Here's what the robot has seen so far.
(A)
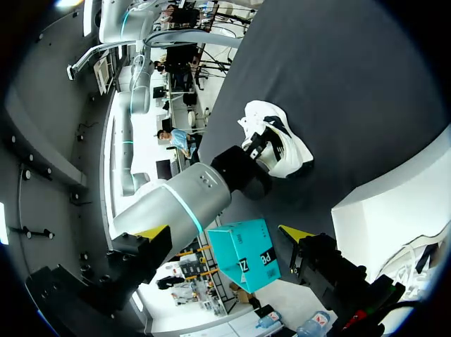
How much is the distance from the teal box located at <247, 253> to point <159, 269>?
3.17 metres
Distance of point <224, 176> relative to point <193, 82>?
4.41 metres
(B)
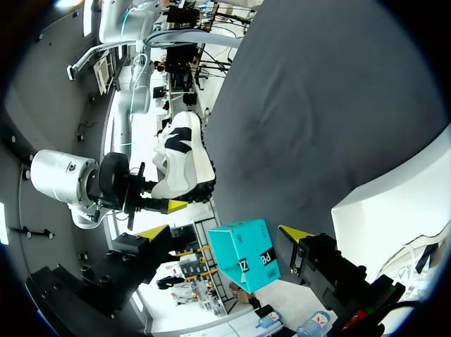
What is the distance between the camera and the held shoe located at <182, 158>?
0.27 metres
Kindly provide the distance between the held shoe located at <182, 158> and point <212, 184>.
0.08 metres
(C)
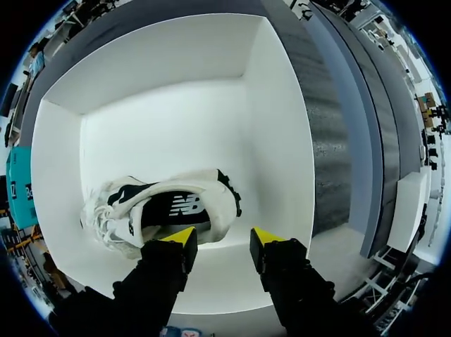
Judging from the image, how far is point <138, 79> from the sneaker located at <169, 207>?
0.21 metres
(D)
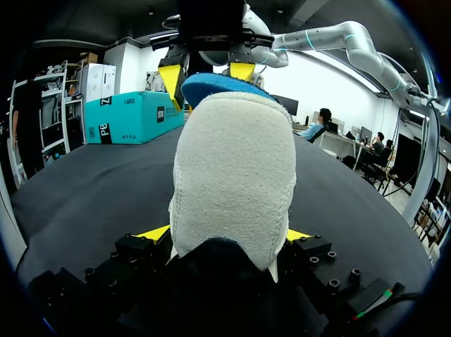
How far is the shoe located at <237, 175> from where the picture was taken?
0.06 metres
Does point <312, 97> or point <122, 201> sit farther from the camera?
point <312, 97>
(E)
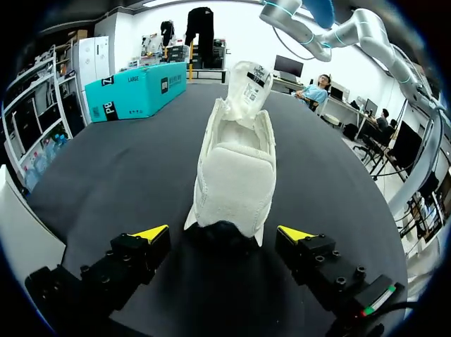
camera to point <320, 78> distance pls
1.67 metres
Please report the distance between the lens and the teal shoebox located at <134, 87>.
0.31 metres
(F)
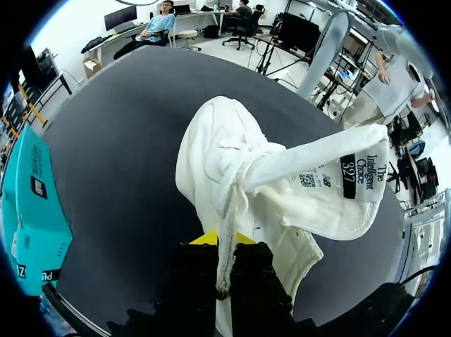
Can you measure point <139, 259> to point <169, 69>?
0.52 metres
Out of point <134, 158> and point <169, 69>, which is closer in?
point <134, 158>
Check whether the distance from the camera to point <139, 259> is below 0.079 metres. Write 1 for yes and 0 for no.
0
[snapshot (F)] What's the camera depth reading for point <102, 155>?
0.24 metres
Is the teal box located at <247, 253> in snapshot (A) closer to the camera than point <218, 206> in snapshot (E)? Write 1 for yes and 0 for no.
0
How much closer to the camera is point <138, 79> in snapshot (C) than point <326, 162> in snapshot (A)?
0.11 metres
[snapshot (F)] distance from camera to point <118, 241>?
0.19 metres
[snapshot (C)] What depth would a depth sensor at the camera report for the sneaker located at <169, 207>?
0.19 metres
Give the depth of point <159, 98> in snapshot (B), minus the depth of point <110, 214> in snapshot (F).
3.76 metres
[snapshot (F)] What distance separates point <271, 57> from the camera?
2.04 metres
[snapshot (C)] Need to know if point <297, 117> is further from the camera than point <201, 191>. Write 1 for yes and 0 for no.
0
